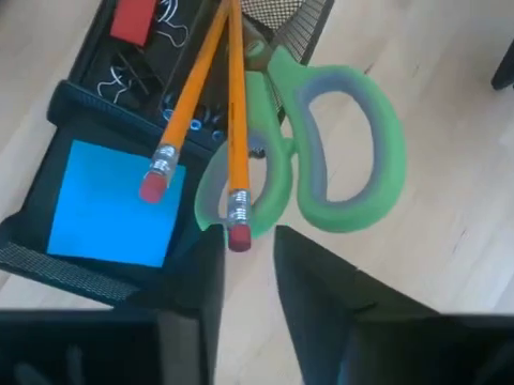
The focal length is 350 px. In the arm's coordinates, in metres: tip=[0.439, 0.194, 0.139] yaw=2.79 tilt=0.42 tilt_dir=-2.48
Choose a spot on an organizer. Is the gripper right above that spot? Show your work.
Organizer: pixel (122, 126)
Where the gripper would land: (185, 218)
Gap right in the image ≈ -0.041 m
Gap up in the image ≈ 0.060 m
Image right, in the arm's axes = (cos(yaw), sin(yaw)) = (cos(2.79), sin(2.79)) = (-0.939, 0.344)
Image up, in the arm's axes = (-sin(yaw), cos(yaw)) = (-0.344, -0.939)
Move = gap right × image right + gap up × image up = -0.041 × (-0.939, 0.344) + 0.060 × (-0.344, -0.939) = (0.018, -0.070) m
Goal = tip + move = (0.439, 0.194) + (0.018, -0.070) = (0.457, 0.124) m
Distance to move = √(0.018² + (-0.070)²) = 0.072 m
Lined up (within 0.02 m)? 0.072 ≥ 0.02, so no
